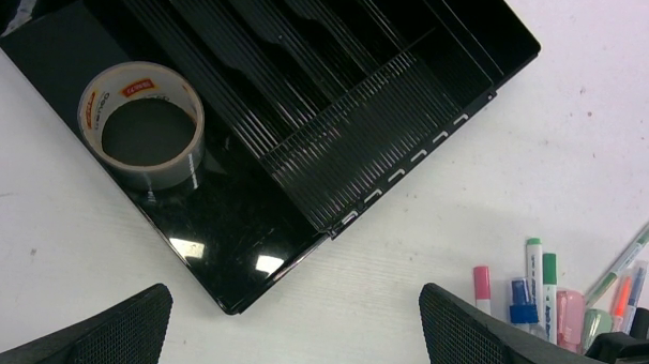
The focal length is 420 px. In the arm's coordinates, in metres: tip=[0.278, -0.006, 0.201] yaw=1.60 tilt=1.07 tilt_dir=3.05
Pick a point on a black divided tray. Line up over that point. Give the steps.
Black divided tray: at (331, 84)
Going straight down, the gripper lands at: (249, 323)
Error right in the image ≈ 0.064 m
Error up in the image ≈ 0.208 m
Image right, in the arm's axes = (cos(yaw), sin(yaw)) = (cos(1.60), sin(1.60)) = (-0.029, 1.000)
Image up, in the arm's axes = (-sin(yaw), cos(yaw)) = (-1.000, -0.029)
Move = error right · image right + error up · image up = 0.064 · (-0.029, 1.000) + 0.208 · (-1.000, -0.029) = (-0.210, 0.058) m
Target = tip + move = (0.278, -0.006) + (-0.210, 0.058) = (0.068, 0.052) m
Length of the move = √((-0.210)² + 0.058²) = 0.218 m
Lined up to begin with (within 0.02 m)? 0.218 ≥ 0.02, so no
